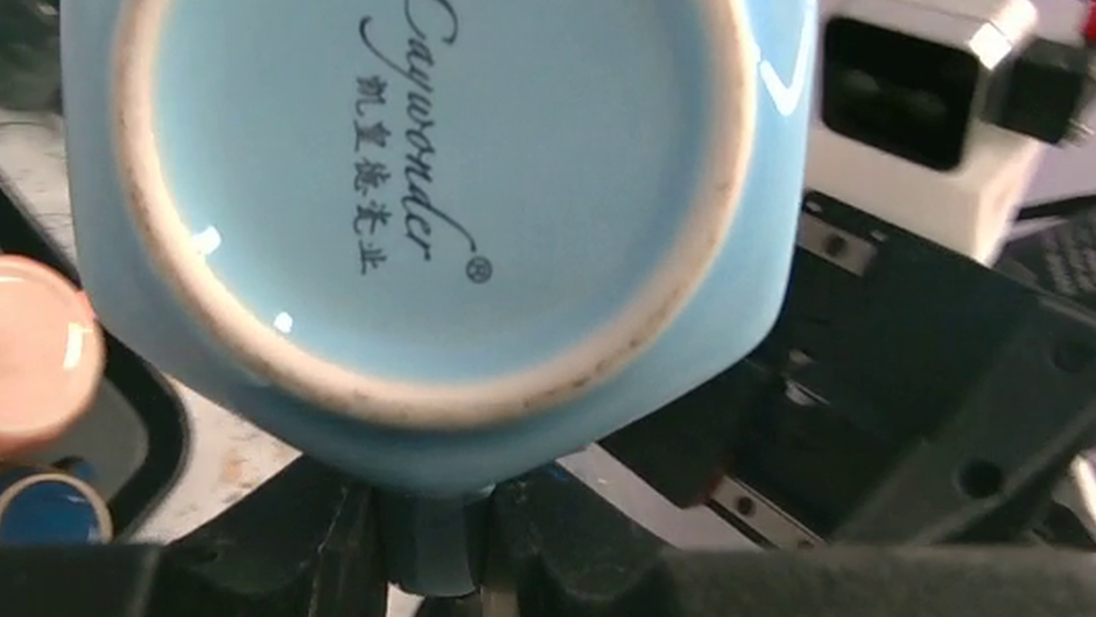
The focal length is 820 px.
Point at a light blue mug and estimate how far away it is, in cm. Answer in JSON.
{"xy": [438, 79], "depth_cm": 8.1}
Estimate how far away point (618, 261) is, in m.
0.08
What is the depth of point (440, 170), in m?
0.08
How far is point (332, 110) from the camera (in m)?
0.08
